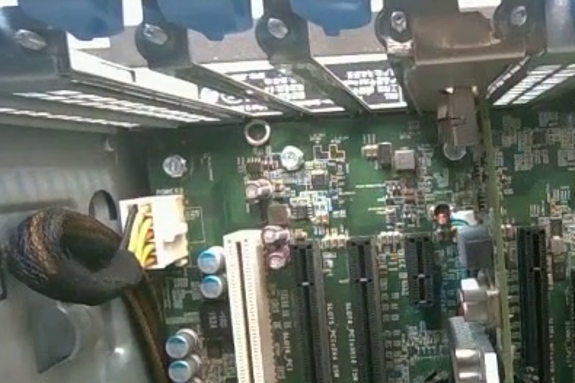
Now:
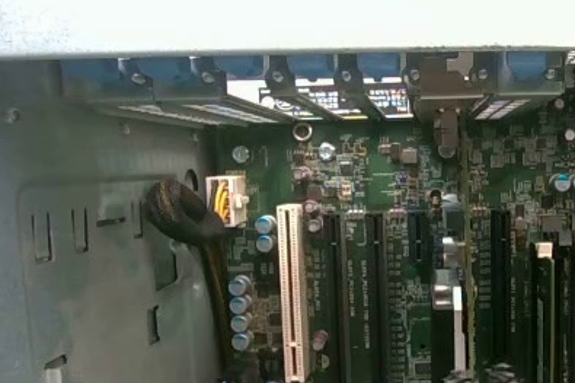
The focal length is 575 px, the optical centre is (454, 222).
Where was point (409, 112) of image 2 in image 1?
[402, 100]
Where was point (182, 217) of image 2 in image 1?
[65, 265]
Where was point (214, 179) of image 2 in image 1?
[133, 204]
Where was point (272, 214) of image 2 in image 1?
[221, 246]
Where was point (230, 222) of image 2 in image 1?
[157, 261]
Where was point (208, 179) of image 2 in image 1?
[124, 204]
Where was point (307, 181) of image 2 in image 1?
[267, 199]
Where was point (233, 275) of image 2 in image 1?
[173, 330]
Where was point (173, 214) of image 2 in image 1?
[49, 262]
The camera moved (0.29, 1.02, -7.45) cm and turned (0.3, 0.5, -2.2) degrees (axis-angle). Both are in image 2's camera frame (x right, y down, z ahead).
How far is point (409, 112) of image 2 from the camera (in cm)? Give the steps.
Same point in image 1: (402, 100)
Lens distortion: small
Without the rotation = (402, 100) rotated by (-0.3, -0.5, 2.2) degrees = (402, 101)
Parallax in y = 101 − 112 = -11 px
Pixels from centre = 101 − 222 = -121 px
Depth = (focal length × move down − pixels from centre × move ahead) / parallax = (575 × 1.02 − (-121) × (-7.45)) / (-11) = (586.5 − 901.45) / (-11) = -314.95 / (-11) = 28.6 cm
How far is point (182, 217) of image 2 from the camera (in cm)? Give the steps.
Same point in image 1: (65, 265)
Lens distortion: too large to triangulate
Estimated depth ≈ 21.8 cm
